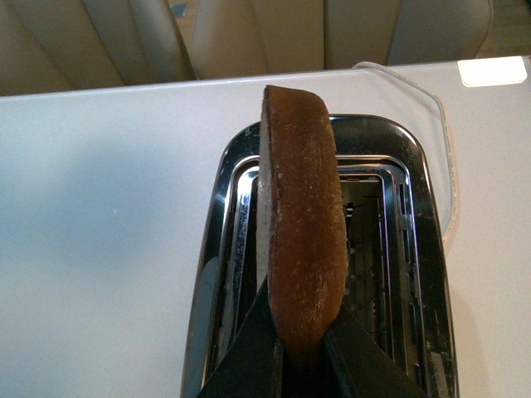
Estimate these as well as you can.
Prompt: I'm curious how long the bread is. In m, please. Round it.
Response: 0.07m

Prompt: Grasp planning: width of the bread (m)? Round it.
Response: 0.02m

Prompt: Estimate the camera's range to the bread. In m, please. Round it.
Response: 0.07m

